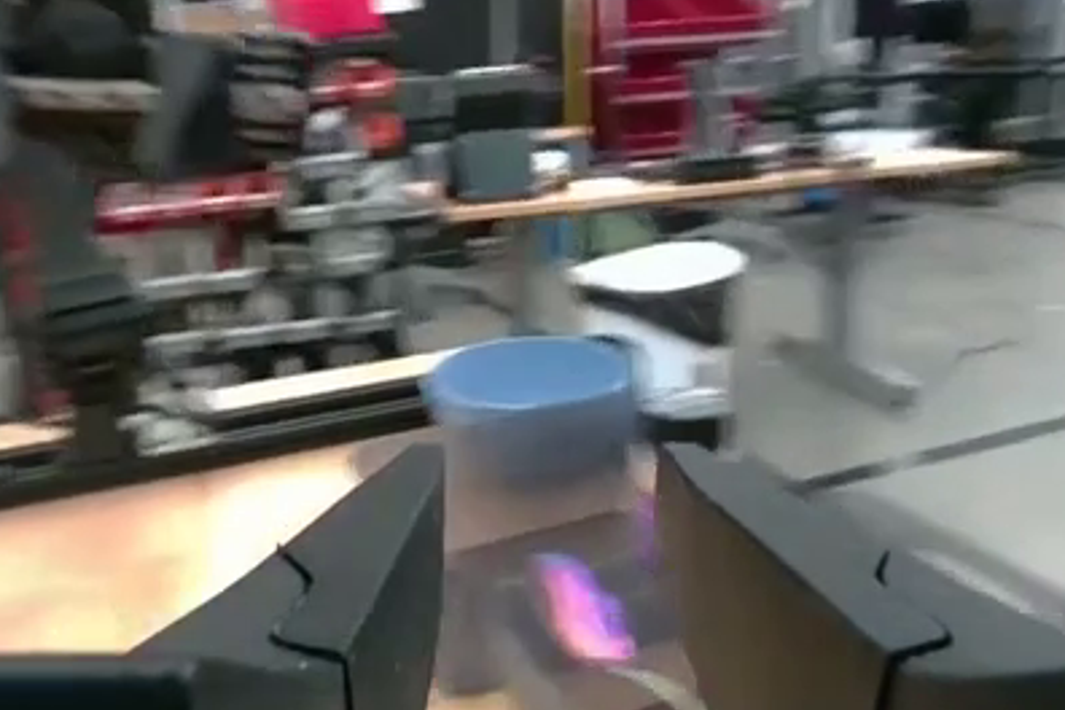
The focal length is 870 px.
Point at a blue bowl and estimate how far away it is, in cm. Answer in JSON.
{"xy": [558, 439], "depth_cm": 55.9}
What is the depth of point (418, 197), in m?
2.384
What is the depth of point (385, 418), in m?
0.711
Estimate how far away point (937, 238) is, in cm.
483.6
